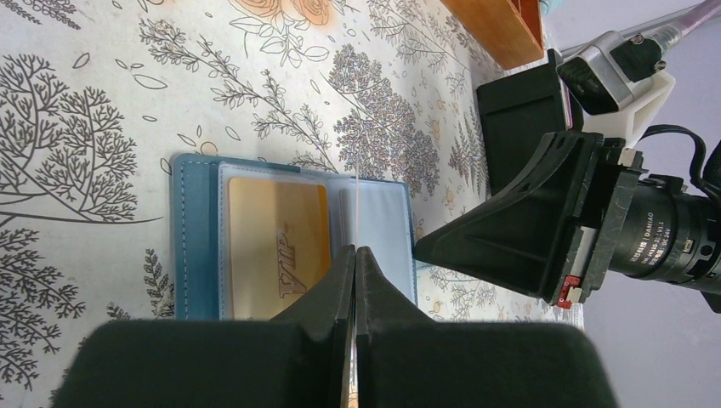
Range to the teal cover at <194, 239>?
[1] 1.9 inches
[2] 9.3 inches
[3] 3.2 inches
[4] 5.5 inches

[4]

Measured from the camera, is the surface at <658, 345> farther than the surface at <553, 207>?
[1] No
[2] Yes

[2]

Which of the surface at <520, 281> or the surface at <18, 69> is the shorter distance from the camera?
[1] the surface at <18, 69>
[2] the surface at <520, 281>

[1]

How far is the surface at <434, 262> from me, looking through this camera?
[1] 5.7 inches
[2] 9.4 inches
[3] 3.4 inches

[2]

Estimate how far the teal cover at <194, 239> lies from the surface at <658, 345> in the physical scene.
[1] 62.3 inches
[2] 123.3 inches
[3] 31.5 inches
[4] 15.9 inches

[3]

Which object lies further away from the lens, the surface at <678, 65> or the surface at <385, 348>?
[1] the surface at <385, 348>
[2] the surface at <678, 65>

[2]

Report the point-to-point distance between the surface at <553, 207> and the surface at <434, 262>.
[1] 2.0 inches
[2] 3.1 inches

[2]

